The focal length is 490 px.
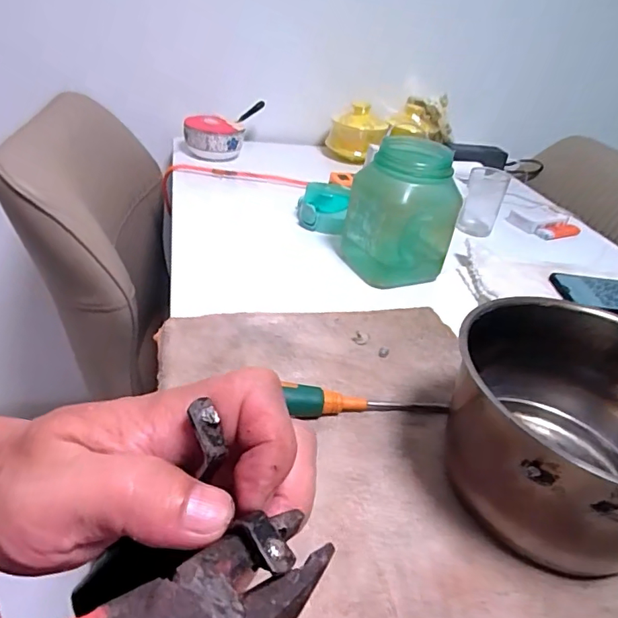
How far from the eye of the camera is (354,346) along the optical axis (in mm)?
473

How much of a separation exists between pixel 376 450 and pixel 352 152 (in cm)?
68.5

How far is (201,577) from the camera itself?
14.1cm

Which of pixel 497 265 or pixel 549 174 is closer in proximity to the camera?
pixel 497 265

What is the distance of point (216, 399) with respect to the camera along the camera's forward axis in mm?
167

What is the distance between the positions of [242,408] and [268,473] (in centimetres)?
2.3

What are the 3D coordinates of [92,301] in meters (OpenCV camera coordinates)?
(-0.255, -0.009, 0.580)

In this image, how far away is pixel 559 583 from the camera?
305 millimetres

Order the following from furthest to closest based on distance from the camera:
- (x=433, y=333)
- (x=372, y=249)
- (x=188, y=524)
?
1. (x=372, y=249)
2. (x=433, y=333)
3. (x=188, y=524)

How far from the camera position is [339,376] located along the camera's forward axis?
435 millimetres

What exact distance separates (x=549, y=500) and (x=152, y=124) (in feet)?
3.493

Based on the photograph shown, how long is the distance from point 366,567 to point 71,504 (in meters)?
0.208

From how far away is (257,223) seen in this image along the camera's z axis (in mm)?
863

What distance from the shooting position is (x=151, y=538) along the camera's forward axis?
0.150 metres

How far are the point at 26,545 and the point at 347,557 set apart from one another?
20.5cm

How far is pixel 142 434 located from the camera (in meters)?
0.167

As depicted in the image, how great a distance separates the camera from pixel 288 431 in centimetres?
17.0

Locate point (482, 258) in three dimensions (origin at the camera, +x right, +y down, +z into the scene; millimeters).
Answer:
(224, -65, 634)

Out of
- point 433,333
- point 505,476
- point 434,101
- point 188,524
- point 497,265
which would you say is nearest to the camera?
point 188,524

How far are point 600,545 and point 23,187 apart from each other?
0.580 m

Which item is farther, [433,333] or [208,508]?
[433,333]

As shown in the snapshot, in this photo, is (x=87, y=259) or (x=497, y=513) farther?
(x=87, y=259)

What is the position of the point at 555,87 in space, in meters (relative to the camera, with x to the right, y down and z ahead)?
(0.474, -0.427, 0.949)
